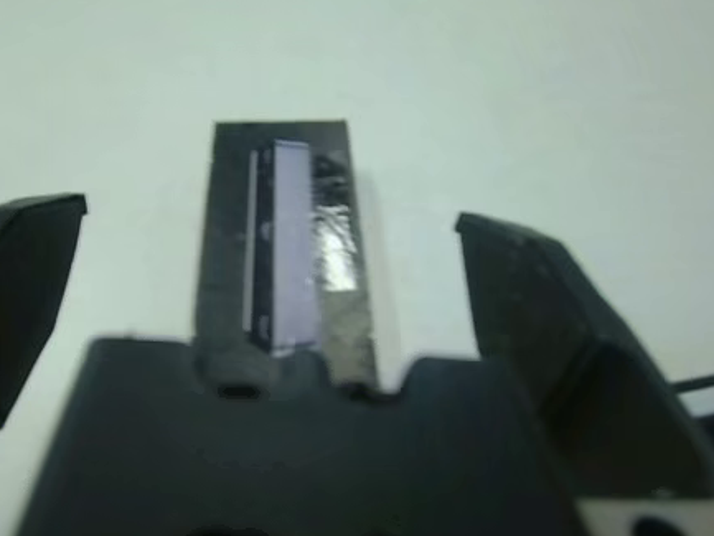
The distance from the surface at 216,76 to the surface at 152,319 is 14.4 cm.
From the viewpoint, the surface at 436,205 is farther than the surface at 452,317 by approximately 3.0 cm.
The scene depth at the surface at 335,33 is 27.7 cm.
